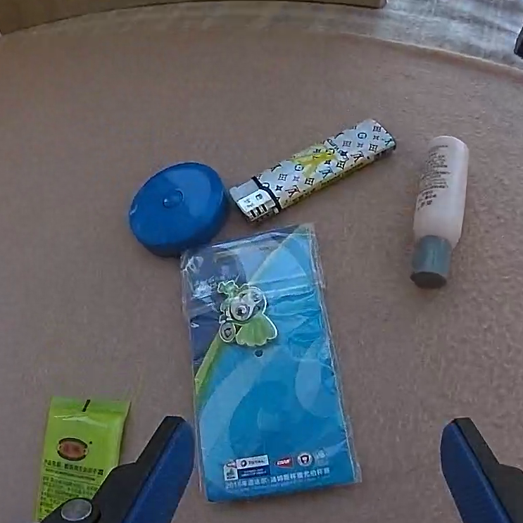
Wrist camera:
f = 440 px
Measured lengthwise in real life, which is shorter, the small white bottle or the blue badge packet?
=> the small white bottle
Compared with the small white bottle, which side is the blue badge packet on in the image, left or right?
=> left
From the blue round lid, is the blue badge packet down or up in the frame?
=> down
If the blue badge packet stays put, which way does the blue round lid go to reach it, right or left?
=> right
